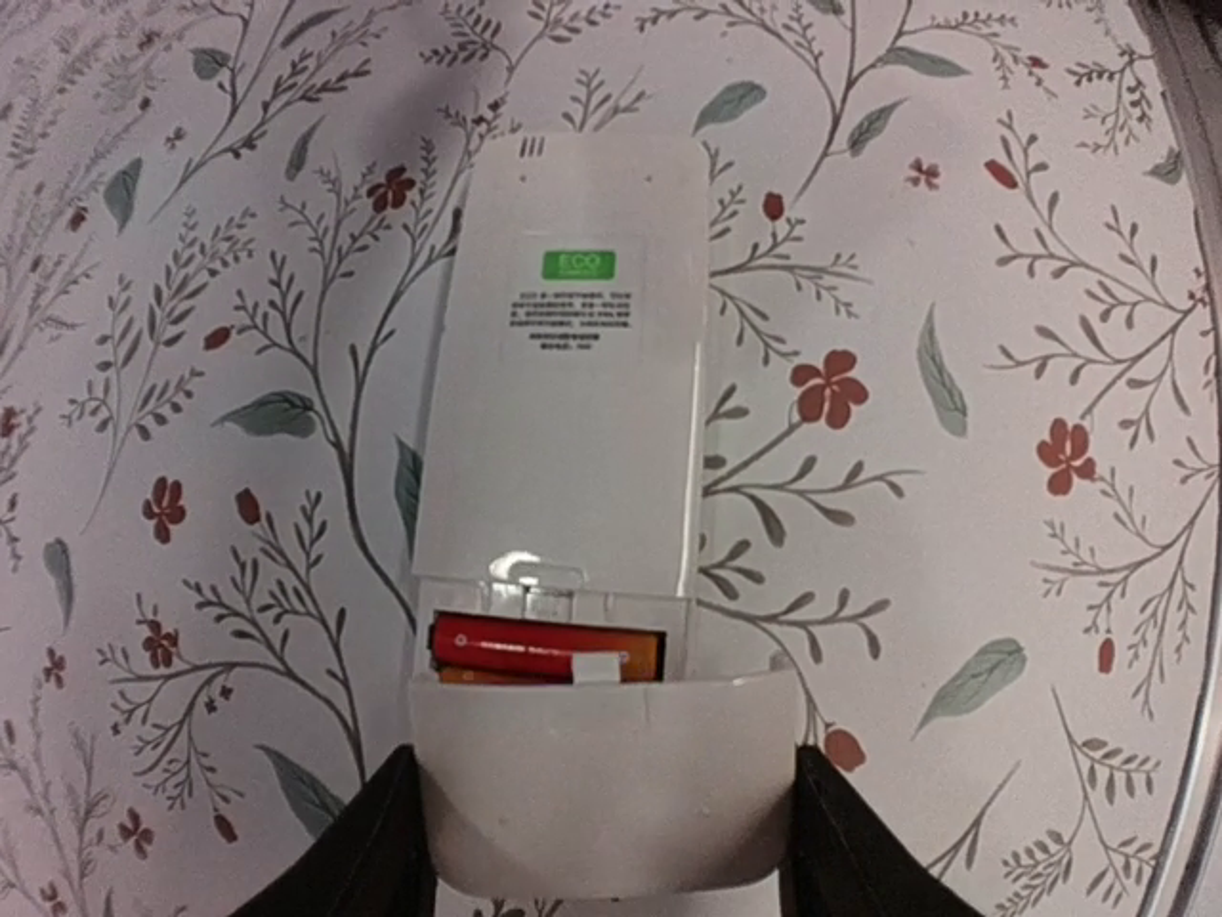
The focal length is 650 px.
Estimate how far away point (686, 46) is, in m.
0.163
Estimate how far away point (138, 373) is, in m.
0.155
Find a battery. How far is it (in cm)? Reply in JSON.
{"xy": [464, 640], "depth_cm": 11.8}
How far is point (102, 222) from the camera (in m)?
0.172
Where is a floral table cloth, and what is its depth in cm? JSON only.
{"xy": [961, 463], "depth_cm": 13.1}
